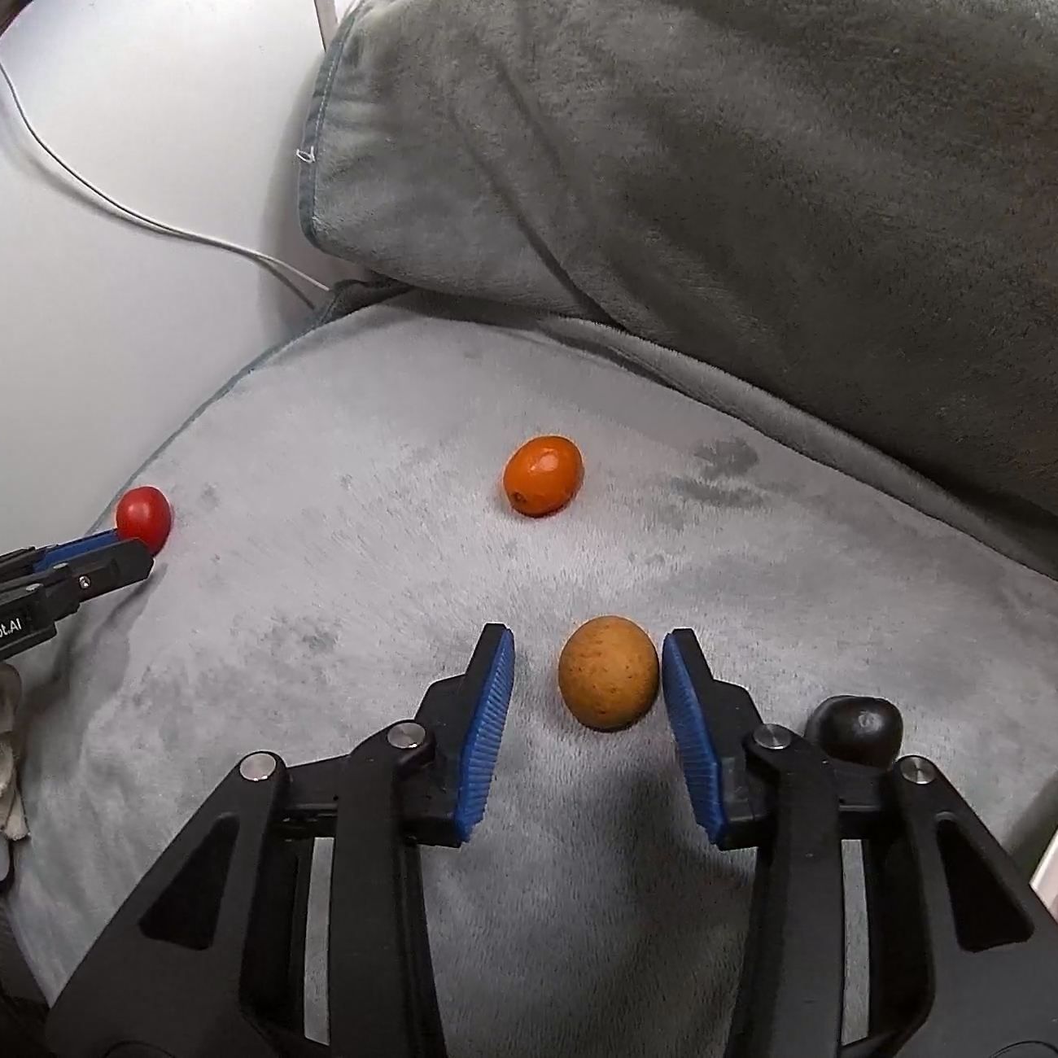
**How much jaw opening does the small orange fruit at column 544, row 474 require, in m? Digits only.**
0.027

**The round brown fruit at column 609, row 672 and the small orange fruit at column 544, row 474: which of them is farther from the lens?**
small orange fruit

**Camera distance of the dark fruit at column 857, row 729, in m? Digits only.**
0.092

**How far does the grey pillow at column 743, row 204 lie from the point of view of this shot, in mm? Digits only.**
129

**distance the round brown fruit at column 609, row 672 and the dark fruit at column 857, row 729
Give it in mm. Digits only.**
60

